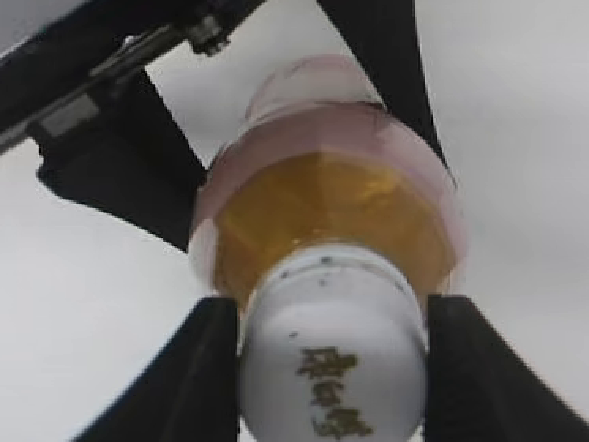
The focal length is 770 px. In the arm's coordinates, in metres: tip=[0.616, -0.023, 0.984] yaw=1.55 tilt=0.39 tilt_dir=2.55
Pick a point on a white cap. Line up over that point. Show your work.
White cap: pixel (332, 378)
Where the gripper would land: (336, 353)
Gap right in the picture ≈ -0.004 m
Gap up in the picture ≈ 0.000 m
Picture right, in the arm's axes = (cos(yaw), sin(yaw)) = (cos(1.55), sin(1.55)) = (0.021, 1.000)
Picture up, in the arm's axes = (-sin(yaw), cos(yaw)) = (-1.000, 0.021)
Move = gap right × picture right + gap up × picture up = -0.004 × (0.021, 1.000) + 0.000 × (-1.000, 0.021) = (0.000, -0.004) m
Target = tip + move = (0.616, -0.023) + (0.000, -0.004) = (0.616, -0.027) m
Distance to move = √(0.000² + (-0.004)²) = 0.004 m
Already lined up (within 0.02 m)? 0.004 < 0.02, so yes
